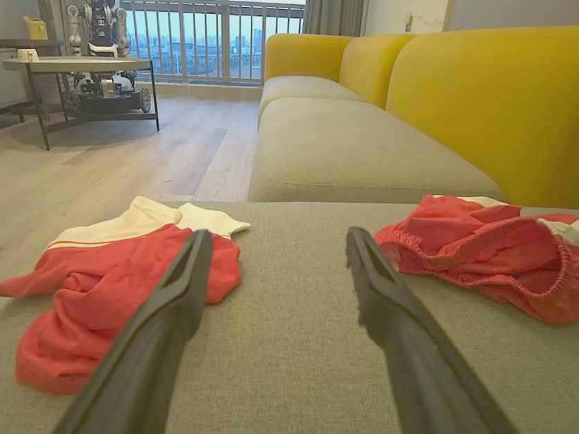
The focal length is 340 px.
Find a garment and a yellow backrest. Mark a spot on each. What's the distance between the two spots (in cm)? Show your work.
Garment: at (550, 265), depth ≈ 30.3 cm
Yellow backrest: at (569, 106), depth ≈ 63.9 cm
Difference in the image plane ≈ 40.2 cm
Depth difference = 63.9 - 30.3 = 33.6 cm
Straight-line distance = √(difference in the image plane² + depth difference²) = √(40.2² + 33.6²) = 52.4 cm
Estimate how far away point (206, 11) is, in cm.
360.3
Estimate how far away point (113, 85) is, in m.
2.78
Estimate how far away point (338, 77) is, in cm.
275.8
